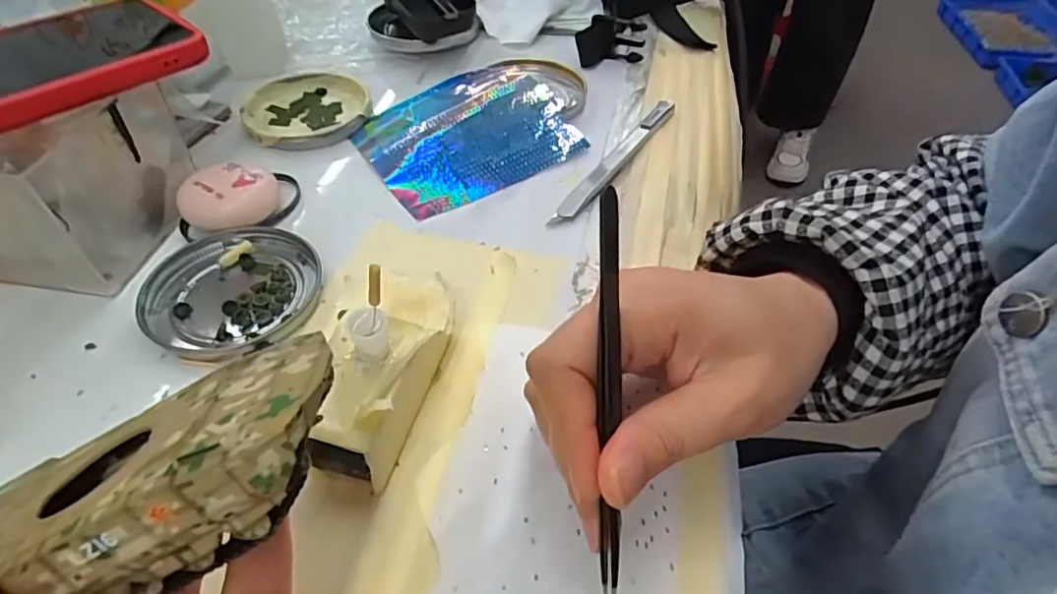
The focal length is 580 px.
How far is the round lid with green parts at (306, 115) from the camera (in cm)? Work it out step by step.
Edge pixels: (240, 118), (371, 100)
True size parallel to the image plane ~ 8.9 cm
Size in pixels = sqrt((371 - 240)**2 + (118 - 100)**2) = 132 px
Distance from the camera = focal length * true size / size in pixels = 580 * 8.9 / 132 = 39.1 cm
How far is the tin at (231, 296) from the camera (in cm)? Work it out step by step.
Edge pixels: (137, 323), (322, 264)
True size parallel to the image plane ~ 9.3 cm
Size in pixels = sqrt((322 - 137)**2 + (323 - 264)**2) = 194 px
Distance from the camera = focal length * true size / size in pixels = 580 * 9.3 / 194 = 27.8 cm
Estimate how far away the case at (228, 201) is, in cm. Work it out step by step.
Edge pixels: (175, 203), (280, 187)
True size parallel to the image plane ~ 5.6 cm
Size in pixels = sqrt((280 - 175)**2 + (203 - 187)**2) = 106 px
Distance from the camera = focal length * true size / size in pixels = 580 * 5.6 / 106 = 30.6 cm
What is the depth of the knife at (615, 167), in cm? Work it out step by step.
Edge pixels: (672, 102), (553, 223)
True size parallel to the image plane ~ 10.2 cm
Size in pixels = sqrt((672 - 553)**2 + (223 - 102)**2) = 170 px
Distance from the camera = focal length * true size / size in pixels = 580 * 10.2 / 170 = 34.8 cm
